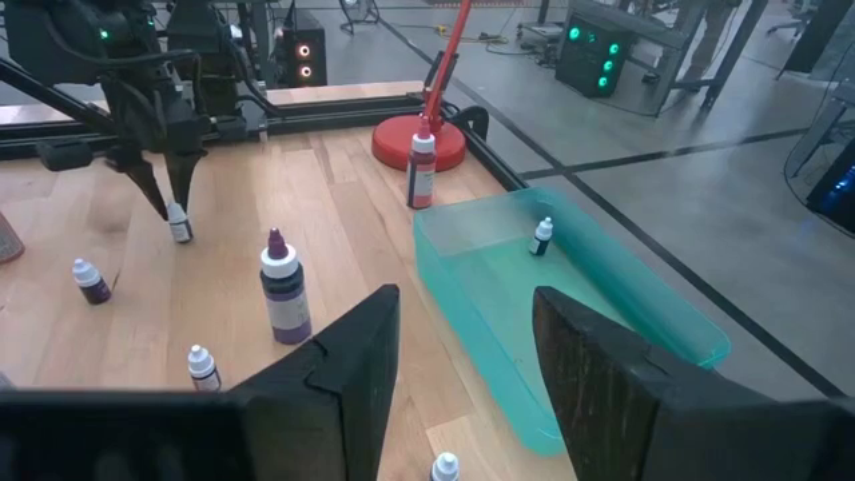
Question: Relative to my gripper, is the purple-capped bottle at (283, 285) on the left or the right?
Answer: left

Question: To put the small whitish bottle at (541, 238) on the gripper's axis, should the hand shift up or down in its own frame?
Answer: down

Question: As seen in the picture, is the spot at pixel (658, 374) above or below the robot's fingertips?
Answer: below

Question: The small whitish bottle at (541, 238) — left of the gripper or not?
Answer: no

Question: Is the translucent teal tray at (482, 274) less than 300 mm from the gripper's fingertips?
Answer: no

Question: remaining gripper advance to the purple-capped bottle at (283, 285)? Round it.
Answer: about 22 cm

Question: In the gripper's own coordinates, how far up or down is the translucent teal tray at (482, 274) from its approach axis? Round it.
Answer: down by 15 cm

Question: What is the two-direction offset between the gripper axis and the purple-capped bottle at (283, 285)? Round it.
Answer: left by 12 cm, down by 10 cm

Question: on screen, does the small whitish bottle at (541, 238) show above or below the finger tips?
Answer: above

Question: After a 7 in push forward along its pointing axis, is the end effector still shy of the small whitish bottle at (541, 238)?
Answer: yes

